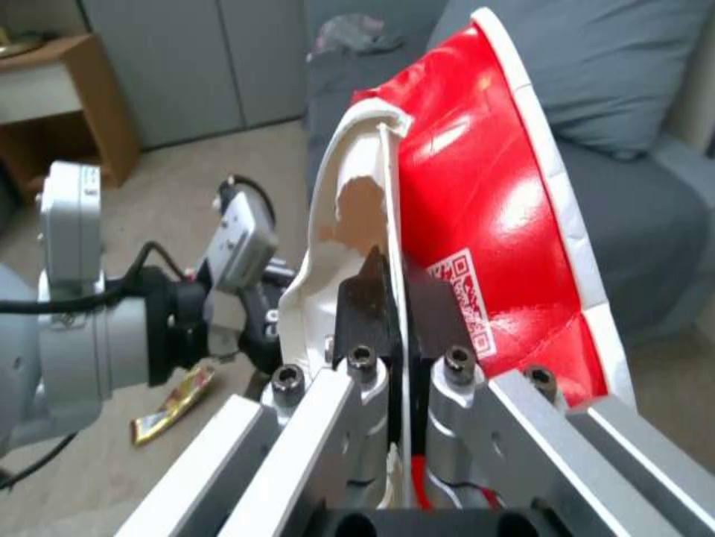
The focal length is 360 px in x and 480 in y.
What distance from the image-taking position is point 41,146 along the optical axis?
5.316ft

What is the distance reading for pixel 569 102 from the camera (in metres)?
0.753

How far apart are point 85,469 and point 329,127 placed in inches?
30.44

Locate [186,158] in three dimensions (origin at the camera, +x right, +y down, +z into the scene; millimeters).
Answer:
(-829, -398, 1744)

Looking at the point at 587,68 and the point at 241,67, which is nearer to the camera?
the point at 587,68

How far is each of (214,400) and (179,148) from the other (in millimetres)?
1343

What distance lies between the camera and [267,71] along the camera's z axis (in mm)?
1752

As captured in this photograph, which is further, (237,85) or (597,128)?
(237,85)

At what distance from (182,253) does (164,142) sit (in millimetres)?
847

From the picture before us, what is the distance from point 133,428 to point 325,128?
2.202 feet

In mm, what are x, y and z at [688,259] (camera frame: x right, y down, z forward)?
(542, -11, 596)

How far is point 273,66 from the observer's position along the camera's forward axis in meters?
1.743

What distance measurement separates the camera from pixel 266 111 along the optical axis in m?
1.843

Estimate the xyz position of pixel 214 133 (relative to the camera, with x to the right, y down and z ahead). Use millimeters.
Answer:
(-741, -520, 1864)

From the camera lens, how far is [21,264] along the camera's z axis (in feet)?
4.401

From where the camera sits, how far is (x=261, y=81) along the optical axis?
1.771 meters

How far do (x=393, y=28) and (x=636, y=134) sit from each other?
926mm

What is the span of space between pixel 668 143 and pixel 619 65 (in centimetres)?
14.1

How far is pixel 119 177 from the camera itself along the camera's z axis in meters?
1.618

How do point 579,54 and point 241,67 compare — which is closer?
point 579,54

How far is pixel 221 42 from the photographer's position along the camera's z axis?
1672mm
